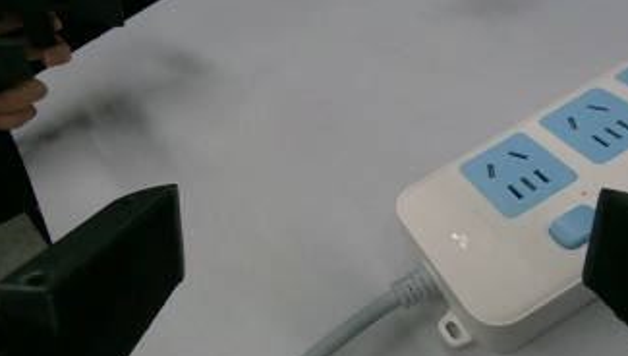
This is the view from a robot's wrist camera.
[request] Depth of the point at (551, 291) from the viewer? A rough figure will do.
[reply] Around 14 cm.
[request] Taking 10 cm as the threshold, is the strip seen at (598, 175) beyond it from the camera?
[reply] Yep.
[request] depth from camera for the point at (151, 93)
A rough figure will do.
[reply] Around 39 cm.
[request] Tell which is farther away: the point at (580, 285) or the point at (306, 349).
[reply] The point at (306, 349).
